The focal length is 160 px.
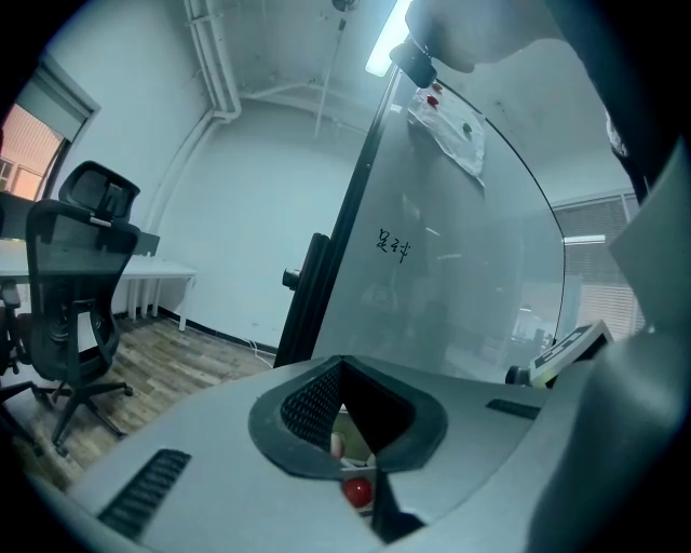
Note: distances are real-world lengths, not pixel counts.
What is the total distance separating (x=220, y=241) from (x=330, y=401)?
2.180 metres

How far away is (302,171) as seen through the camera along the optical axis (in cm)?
187.3

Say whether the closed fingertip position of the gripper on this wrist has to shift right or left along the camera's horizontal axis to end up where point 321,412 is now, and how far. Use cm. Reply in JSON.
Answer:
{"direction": "left", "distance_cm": 1.9}

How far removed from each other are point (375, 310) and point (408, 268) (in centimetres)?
7.1

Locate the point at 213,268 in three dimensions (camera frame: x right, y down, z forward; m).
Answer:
(-1.528, -0.093, 1.643)

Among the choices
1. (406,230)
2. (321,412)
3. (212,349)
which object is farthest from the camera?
(212,349)

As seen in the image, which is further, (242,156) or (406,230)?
(242,156)

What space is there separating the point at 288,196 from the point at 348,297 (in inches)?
80.87

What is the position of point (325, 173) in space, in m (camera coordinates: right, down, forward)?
(-0.214, -1.370, 1.947)

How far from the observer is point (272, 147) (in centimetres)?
174.8

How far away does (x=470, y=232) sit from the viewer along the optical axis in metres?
0.229

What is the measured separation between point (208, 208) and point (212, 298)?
109.9cm

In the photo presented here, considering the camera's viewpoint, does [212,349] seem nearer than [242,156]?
Yes

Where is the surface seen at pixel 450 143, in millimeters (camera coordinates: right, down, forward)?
(207, -253, 222)

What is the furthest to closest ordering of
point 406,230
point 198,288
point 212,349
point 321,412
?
1. point 198,288
2. point 212,349
3. point 406,230
4. point 321,412

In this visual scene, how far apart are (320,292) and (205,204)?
2337 mm

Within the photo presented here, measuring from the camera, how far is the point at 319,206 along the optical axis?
1937 mm

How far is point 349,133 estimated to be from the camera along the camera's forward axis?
2.012m

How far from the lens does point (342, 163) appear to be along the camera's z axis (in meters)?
1.998

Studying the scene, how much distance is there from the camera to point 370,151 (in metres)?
0.190

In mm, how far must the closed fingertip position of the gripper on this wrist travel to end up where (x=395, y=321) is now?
111

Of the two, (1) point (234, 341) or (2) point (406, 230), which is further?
(1) point (234, 341)

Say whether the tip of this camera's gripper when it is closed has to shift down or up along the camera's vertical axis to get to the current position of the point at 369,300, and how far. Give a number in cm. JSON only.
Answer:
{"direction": "up", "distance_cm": 2.3}

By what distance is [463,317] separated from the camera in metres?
0.228

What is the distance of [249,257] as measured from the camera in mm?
1761

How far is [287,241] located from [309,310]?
1.852 meters

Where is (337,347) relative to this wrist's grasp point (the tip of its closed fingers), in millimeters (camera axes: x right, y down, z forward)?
(-13, 33, 77)
